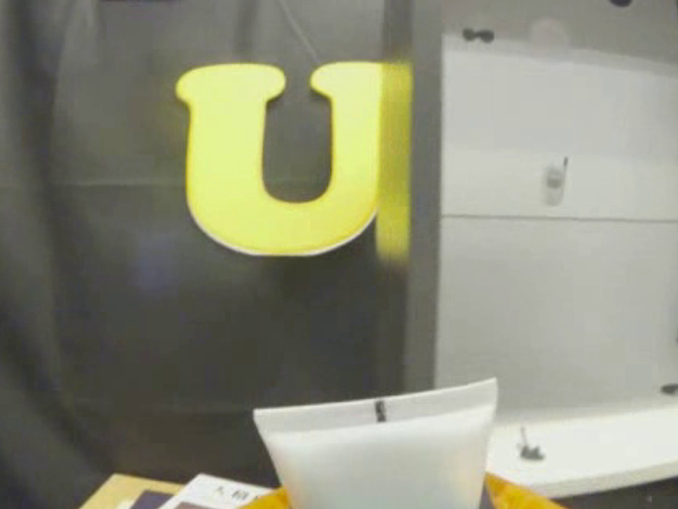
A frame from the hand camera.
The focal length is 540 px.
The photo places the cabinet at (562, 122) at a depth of 55 cm.
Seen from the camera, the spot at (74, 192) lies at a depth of 77 cm.
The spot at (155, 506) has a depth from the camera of 61 cm.
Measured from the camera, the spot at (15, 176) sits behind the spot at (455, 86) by 21 cm.
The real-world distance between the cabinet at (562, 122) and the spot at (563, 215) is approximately 12 cm.
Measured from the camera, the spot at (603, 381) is 46 cm away.
